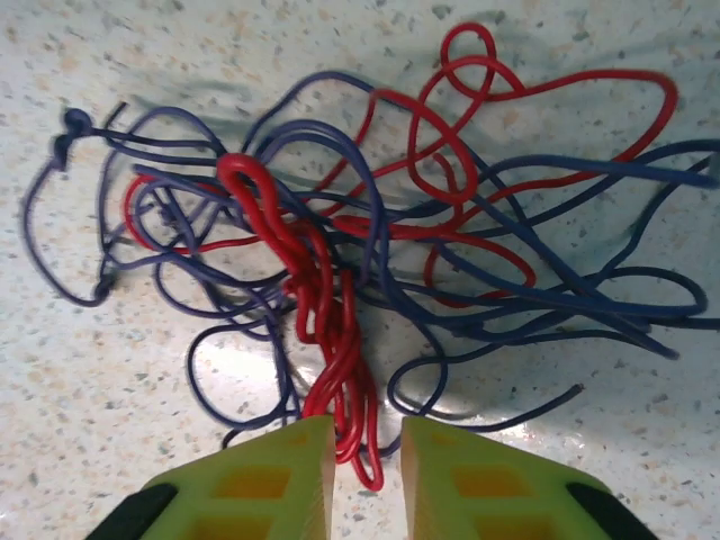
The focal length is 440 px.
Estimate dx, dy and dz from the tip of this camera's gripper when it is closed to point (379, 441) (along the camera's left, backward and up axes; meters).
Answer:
(-0.004, -0.032, -0.013)

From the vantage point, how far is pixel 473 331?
107mm

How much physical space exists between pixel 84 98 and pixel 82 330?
7.1 centimetres

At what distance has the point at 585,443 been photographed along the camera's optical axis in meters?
0.112

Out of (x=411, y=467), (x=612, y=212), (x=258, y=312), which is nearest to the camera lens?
(x=411, y=467)

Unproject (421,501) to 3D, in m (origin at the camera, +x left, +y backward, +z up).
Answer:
(-0.009, -0.065, -0.034)

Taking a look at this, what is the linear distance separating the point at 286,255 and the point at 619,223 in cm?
7.7

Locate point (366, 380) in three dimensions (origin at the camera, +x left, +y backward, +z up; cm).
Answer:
(-0.1, -11.7, -2.8)

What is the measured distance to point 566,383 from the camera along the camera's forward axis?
0.111 meters

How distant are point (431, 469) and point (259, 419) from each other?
76mm

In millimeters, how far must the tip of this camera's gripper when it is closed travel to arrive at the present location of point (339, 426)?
28

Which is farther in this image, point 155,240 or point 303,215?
point 155,240

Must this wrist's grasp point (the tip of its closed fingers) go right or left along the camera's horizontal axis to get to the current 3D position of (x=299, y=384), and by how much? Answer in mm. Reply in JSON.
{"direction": "left", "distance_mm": 19}

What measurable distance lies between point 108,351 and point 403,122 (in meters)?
0.115

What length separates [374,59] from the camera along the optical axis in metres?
0.107

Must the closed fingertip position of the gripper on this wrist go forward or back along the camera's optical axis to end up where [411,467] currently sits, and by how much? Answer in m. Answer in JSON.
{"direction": "back", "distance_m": 0.017}

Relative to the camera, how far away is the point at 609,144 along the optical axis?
10.0cm

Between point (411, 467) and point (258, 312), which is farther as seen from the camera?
point (258, 312)

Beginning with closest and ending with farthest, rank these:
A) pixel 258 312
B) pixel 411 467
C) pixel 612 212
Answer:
pixel 411 467 → pixel 612 212 → pixel 258 312

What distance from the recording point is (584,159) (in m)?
0.101

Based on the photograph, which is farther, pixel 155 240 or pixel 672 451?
pixel 155 240

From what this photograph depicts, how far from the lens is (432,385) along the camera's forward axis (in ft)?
0.389

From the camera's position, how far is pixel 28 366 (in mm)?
148

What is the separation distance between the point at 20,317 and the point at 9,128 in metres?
0.060

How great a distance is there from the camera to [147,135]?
12.4 centimetres

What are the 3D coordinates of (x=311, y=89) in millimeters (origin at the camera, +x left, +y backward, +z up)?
(13, -112, 47)

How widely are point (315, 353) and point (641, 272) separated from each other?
0.085m
